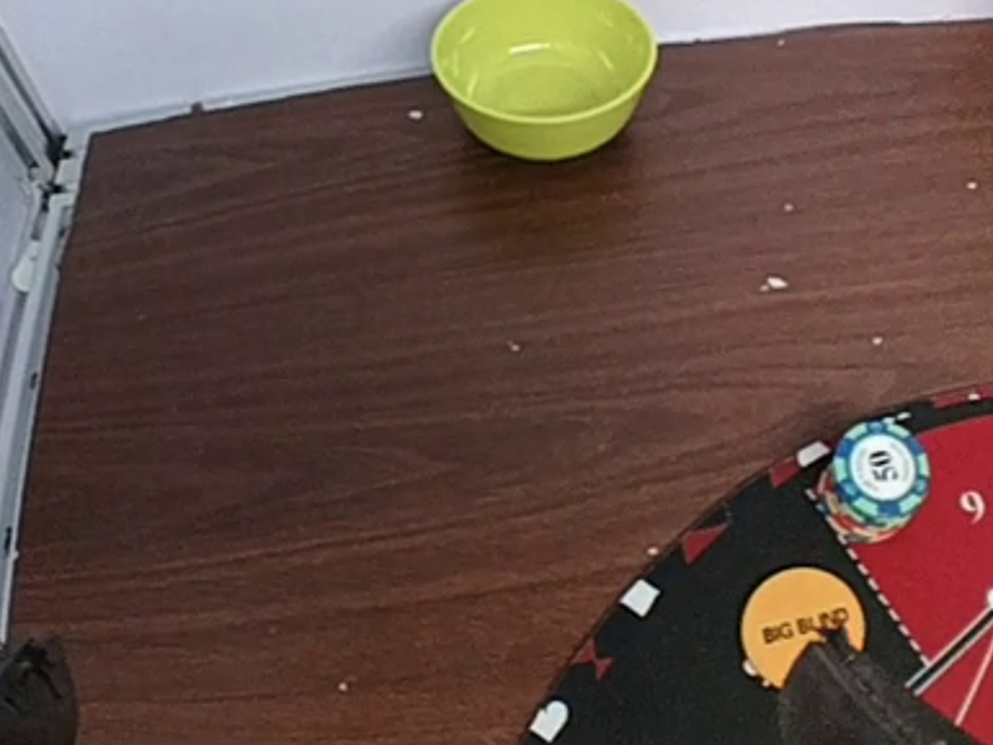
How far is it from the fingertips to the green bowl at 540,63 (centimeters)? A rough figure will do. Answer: Roughly 41 cm.
